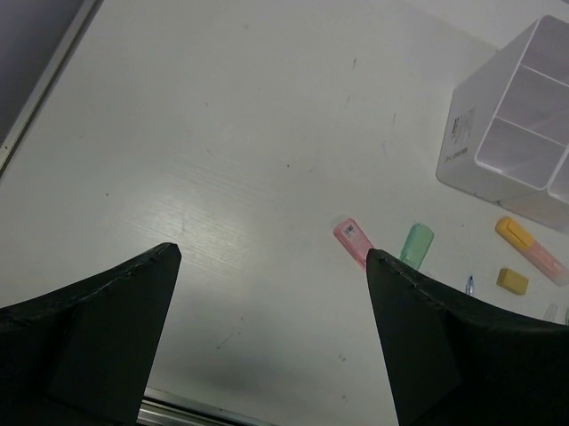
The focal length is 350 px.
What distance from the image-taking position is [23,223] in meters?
0.336

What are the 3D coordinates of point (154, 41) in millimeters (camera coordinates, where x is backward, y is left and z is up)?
(-393, 148, 199)

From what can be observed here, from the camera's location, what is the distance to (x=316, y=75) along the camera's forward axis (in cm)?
42.8

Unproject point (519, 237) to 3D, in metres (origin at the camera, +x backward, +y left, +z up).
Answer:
(-0.431, -0.293, -0.027)

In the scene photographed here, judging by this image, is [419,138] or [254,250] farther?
[419,138]

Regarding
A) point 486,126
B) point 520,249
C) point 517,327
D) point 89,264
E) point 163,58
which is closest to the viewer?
point 517,327

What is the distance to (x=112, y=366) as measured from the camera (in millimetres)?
96

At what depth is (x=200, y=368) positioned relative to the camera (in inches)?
13.68

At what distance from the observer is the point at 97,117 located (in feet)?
1.203

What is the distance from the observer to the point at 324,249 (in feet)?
1.290

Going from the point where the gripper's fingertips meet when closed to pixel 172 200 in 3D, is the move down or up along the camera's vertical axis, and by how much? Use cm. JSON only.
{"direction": "up", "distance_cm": 3.4}

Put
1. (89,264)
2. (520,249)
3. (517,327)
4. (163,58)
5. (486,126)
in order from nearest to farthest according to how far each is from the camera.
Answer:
(517,327) → (89,264) → (486,126) → (163,58) → (520,249)

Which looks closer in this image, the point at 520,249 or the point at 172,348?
the point at 172,348

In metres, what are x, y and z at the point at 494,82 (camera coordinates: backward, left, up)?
(-0.376, -0.229, 0.145)

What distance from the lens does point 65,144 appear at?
0.356 metres

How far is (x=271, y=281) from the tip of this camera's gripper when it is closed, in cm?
23.3

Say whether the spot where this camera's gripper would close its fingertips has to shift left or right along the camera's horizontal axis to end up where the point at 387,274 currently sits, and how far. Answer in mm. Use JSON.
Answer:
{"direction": "right", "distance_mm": 41}

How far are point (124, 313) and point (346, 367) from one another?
327mm

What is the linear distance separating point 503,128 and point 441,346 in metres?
0.378

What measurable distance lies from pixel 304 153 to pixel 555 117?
290 mm

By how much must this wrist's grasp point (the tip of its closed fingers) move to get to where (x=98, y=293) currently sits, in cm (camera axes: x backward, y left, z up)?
(5.9, 4.2, -0.3)

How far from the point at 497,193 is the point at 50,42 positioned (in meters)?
0.550

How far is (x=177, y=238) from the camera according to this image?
1.192 ft

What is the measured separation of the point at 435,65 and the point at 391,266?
447mm

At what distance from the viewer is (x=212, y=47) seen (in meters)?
0.406

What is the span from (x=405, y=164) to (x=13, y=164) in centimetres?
43.0

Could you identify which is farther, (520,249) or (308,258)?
(520,249)
